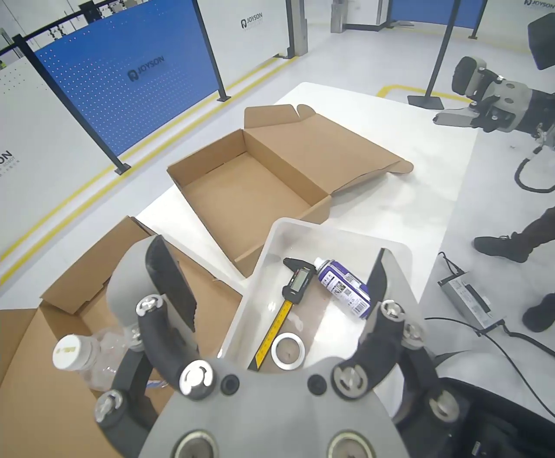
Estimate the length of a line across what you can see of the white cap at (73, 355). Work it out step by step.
Physical size ~ 2.9 cm
Edges: (71, 370), (77, 335)
Size in pixels = sqrt((77 - 71)**2 + (370 - 335)**2) = 36 px
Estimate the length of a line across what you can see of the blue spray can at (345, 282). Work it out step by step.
Physical size ~ 4.3 cm
Edges: (334, 295), (353, 274)
Size in pixels = sqrt((353 - 334)**2 + (295 - 274)**2) = 28 px
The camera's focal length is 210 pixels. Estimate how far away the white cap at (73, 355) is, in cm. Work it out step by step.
Distance = focal length * physical size / size in pixels = 210 * 2.9 / 36 = 16.9 cm
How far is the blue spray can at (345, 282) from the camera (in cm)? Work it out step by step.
Distance = focal length * physical size / size in pixels = 210 * 4.3 / 28 = 32.2 cm
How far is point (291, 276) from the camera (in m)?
0.374
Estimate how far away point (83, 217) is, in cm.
171.3
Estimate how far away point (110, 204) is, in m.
1.750
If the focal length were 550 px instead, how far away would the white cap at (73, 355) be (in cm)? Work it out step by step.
Distance = focal length * physical size / size in pixels = 550 * 2.9 / 36 = 44.3 cm
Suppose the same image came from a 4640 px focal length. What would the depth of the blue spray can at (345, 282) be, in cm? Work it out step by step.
Distance = focal length * physical size / size in pixels = 4640 * 4.3 / 28 = 712.6 cm
